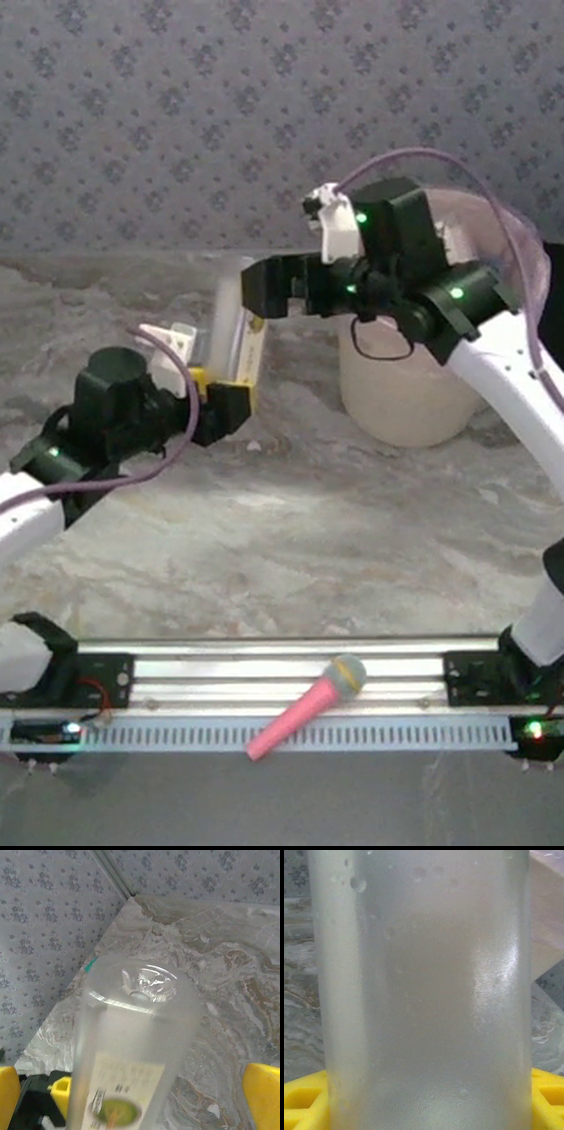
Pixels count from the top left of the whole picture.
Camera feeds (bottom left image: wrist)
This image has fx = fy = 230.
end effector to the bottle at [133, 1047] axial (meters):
0.018
